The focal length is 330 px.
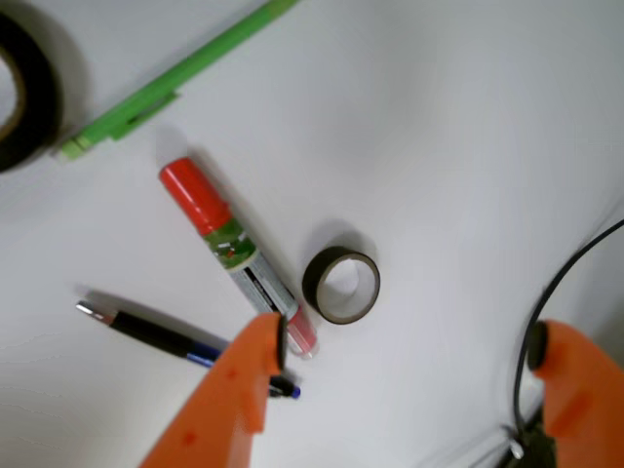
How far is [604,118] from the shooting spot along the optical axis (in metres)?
0.326

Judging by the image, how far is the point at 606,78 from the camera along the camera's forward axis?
0.320 m

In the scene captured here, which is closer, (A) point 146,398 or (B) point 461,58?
(A) point 146,398

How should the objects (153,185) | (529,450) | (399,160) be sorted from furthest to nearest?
(529,450)
(399,160)
(153,185)

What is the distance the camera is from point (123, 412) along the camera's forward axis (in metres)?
0.162

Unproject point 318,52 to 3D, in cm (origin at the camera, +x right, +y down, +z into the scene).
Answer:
(-0.3, -10.3, 18.3)

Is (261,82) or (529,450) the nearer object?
(261,82)

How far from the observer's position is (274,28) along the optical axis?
0.170 meters

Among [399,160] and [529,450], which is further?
[529,450]

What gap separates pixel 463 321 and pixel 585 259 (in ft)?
0.605

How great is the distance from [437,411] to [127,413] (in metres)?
0.236

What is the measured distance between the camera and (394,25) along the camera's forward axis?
201 millimetres

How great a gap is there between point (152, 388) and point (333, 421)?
0.123m

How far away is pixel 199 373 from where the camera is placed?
0.178m

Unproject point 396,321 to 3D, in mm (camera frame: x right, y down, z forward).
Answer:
(53, 59, 242)

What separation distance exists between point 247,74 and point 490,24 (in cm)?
18.6

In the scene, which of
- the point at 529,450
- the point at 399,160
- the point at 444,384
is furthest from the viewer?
the point at 529,450

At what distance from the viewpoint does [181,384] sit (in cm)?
17.4

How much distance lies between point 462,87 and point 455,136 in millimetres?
33

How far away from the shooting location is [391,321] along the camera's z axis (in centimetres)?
23.9

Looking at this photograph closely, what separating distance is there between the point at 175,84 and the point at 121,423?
163 mm

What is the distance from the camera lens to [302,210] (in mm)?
192

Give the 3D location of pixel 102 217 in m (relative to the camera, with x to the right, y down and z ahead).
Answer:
(-0.097, -0.010, 0.146)
